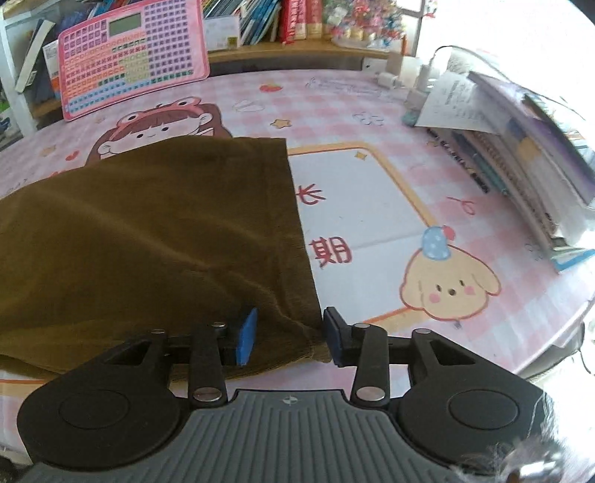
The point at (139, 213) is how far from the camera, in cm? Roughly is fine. 19
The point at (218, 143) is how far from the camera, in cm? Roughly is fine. 23
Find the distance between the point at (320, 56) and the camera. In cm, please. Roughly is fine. 53
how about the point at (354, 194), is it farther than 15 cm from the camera Yes
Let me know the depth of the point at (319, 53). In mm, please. 483
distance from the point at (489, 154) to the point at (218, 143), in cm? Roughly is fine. 33
